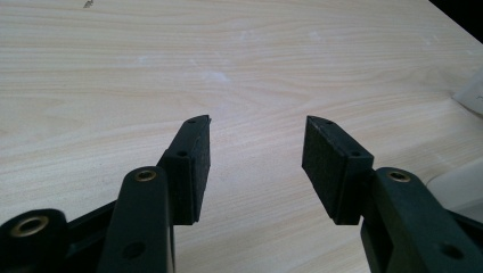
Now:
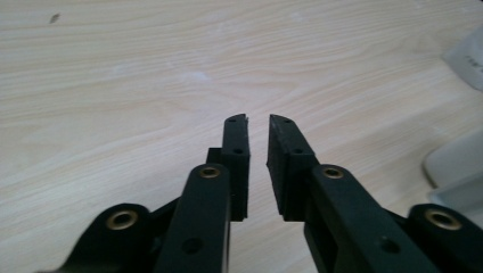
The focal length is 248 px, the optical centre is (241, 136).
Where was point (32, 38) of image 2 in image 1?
[65, 18]
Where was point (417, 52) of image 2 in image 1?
[424, 84]
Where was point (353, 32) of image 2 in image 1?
[367, 57]
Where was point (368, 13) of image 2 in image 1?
[381, 42]
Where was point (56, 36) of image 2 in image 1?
[88, 21]
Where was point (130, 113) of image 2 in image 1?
[151, 101]
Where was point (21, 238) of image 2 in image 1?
[33, 204]
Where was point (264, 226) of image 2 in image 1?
[270, 227]
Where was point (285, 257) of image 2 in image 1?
[288, 259]
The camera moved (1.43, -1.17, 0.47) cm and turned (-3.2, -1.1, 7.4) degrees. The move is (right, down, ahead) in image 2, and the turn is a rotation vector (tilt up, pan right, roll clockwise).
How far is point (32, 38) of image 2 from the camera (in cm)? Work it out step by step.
In image 1: (65, 18)
Lens distortion: small
Without the rotation = (65, 18) rotated by (3.2, 1.1, -7.4) degrees = (53, 26)
Disparity in x = 53 − 32 = 21 px
Pixels from centre = 53 − 241 = -188 px
Depth = (focal length × move right − pixels from centre × move ahead) / disparity = (248 × 1.43 − (-188) × 0.47) / 21 = (354.64 − (-88.36)) / 21 = 443 / 21 = 21.1 cm
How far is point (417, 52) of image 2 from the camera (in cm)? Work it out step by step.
In image 1: (424, 84)
Lens distortion: small
Without the rotation = (424, 84) rotated by (3.2, 1.1, -7.4) degrees = (425, 44)
Disparity in x = 425 − 417 = 8 px, too small to triangulate
Estimated depth ≈ 31.9 cm
